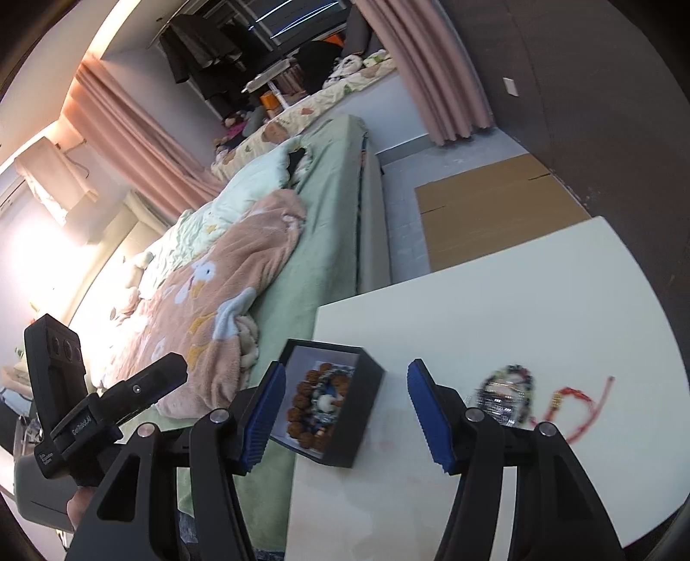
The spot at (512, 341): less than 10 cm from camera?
No.
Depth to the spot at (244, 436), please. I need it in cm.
~7.1 cm.
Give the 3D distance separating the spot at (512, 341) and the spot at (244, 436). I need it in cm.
~25.1 cm.
